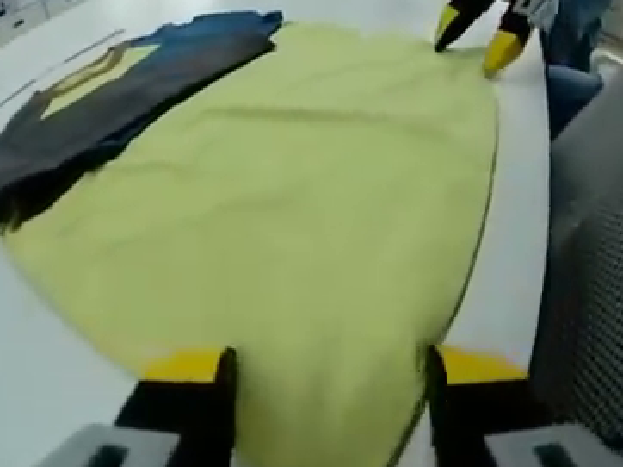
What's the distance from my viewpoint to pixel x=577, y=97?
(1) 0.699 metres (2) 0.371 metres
(1)

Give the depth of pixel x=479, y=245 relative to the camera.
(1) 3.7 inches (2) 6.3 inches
(2)

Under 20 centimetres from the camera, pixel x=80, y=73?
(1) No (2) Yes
(1)

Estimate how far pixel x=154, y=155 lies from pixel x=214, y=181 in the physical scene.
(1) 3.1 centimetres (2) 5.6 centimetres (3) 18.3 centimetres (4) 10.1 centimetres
(2)

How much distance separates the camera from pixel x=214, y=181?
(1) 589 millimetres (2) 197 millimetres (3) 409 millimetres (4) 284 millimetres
(2)

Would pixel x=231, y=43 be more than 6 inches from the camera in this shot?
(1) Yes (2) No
(1)

